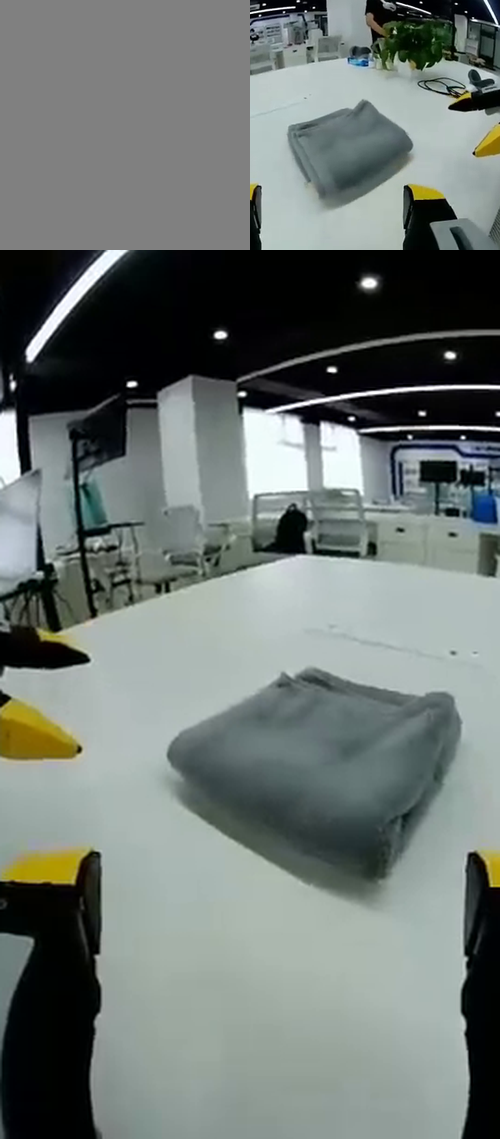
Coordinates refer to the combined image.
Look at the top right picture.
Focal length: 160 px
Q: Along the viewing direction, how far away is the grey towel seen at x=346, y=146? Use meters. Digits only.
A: 0.268
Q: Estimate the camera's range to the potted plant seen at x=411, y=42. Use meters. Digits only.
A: 0.667
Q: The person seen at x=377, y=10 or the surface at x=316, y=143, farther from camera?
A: person seen at x=377, y=10
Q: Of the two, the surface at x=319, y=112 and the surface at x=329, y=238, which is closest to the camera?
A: surface at x=329, y=238
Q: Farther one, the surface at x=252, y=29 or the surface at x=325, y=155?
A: surface at x=252, y=29
